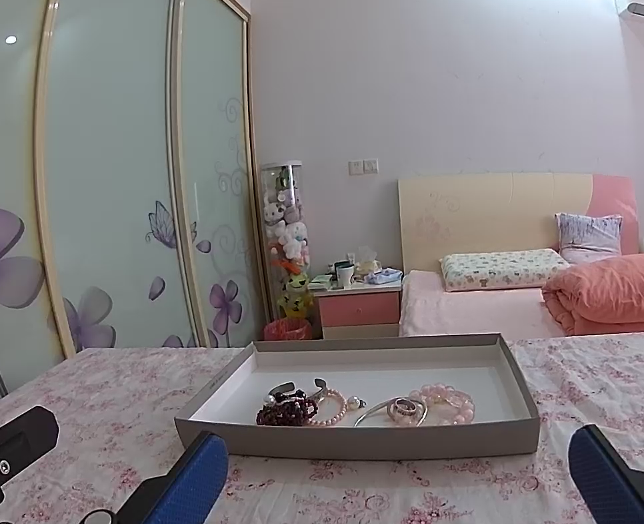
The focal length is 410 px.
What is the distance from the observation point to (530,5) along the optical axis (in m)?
1.972

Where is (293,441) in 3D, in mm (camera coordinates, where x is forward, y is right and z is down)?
(315, -28, 145)

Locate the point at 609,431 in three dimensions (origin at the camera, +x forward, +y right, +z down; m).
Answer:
(0.268, 0.244, 0.143)

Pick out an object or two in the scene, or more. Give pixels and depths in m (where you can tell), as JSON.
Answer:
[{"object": "shallow grey tray", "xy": [360, 441], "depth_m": 0.299}, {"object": "dark red bead bracelet", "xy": [286, 410]}, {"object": "pink bead bracelet", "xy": [446, 401]}, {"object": "ring", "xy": [400, 408]}, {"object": "pink pearl bracelet", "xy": [332, 406]}]

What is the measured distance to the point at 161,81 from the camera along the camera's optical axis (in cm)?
158.5

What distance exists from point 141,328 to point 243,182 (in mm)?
1215

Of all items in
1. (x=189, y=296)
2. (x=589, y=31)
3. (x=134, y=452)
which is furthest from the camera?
(x=589, y=31)

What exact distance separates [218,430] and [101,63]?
142.2 cm

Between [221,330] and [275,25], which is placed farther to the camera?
[275,25]

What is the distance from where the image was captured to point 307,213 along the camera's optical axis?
249.6 centimetres

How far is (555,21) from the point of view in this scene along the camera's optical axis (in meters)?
1.953

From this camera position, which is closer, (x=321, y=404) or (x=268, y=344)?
(x=321, y=404)

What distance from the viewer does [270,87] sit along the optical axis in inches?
95.52

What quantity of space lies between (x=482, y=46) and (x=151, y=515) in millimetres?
2621

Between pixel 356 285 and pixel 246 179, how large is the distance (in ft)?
3.076

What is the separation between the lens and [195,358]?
602 millimetres

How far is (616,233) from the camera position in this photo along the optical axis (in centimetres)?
191.3

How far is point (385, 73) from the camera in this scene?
226.0cm
